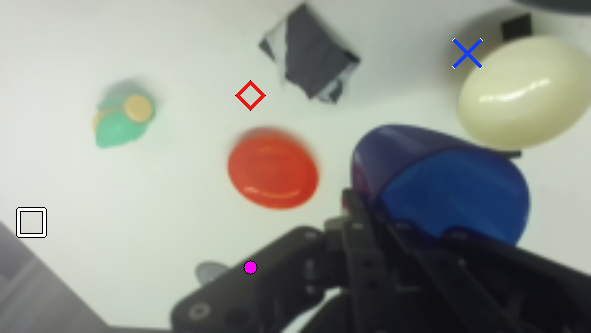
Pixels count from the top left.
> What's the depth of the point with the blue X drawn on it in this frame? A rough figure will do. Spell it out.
Twenty-five centimetres.
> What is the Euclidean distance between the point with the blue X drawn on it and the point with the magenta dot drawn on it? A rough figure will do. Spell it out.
Twenty-four centimetres.
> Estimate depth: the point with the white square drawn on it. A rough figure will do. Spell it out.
Fifty-three centimetres.
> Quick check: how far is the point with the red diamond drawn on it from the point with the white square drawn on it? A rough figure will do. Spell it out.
Forty-six centimetres.
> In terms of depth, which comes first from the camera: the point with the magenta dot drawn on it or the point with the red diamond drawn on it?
The point with the magenta dot drawn on it.
